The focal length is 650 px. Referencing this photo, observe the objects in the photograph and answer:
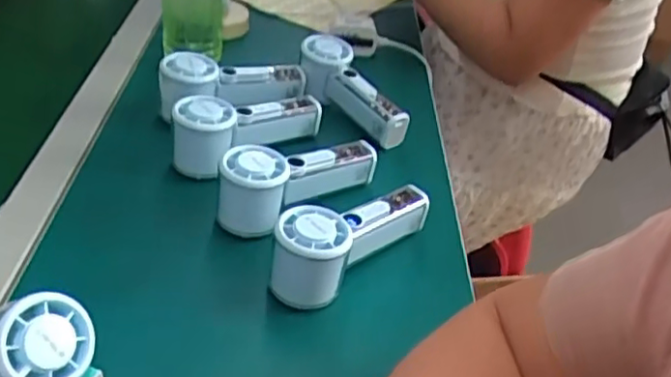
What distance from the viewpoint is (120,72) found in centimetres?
76.9

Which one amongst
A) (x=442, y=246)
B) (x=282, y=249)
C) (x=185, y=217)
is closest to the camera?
(x=282, y=249)

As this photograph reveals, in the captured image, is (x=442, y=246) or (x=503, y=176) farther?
(x=503, y=176)

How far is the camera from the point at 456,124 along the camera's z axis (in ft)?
3.178

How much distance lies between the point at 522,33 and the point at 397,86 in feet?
0.777

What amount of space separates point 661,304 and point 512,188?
2.299ft

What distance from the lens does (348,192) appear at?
597 millimetres

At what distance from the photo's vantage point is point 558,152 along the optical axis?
0.934 m

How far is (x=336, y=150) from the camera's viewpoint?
57.7 centimetres

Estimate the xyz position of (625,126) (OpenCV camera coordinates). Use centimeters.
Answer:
(42.8, -9.2, 95.9)

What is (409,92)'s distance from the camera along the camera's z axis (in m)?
0.991

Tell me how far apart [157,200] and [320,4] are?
0.462 meters

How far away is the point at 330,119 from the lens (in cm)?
68.8

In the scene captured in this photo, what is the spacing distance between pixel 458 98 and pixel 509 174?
13.4 centimetres

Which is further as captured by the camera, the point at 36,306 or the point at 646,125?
the point at 646,125

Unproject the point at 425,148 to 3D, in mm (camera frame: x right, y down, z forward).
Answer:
(93, -41, 668)

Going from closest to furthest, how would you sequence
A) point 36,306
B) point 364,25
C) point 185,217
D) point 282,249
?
point 36,306
point 282,249
point 185,217
point 364,25

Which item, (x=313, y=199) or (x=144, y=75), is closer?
(x=313, y=199)

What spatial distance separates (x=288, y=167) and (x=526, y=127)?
504mm

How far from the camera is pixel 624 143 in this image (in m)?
1.000

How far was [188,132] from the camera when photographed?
55.3 centimetres

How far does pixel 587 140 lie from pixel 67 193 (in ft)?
2.347

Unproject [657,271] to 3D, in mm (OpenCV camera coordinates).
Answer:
(141, 36, 285)
